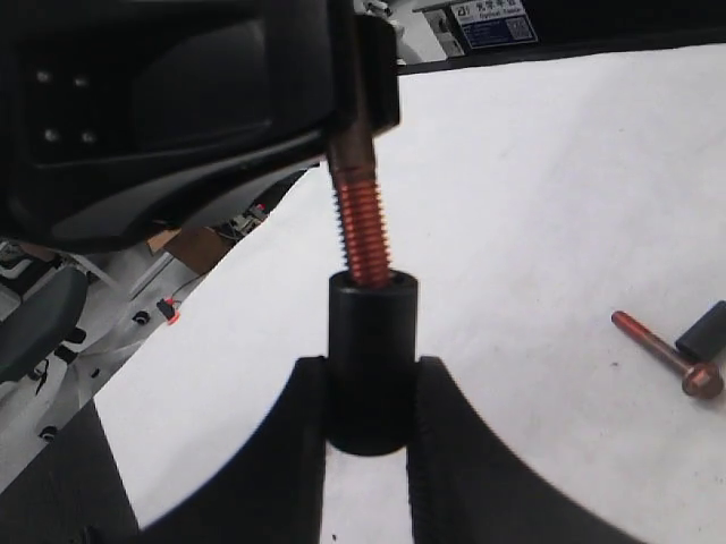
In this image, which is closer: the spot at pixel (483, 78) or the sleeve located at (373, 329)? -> The sleeve located at (373, 329)
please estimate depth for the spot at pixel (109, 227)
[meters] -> Roughly 0.12 m
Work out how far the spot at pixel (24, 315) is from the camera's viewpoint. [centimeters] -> Roughly 222 cm
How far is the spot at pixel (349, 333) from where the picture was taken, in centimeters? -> Roughly 11 cm
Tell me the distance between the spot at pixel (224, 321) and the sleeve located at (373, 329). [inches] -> Roughly 21 in
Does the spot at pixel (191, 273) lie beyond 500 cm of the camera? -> No
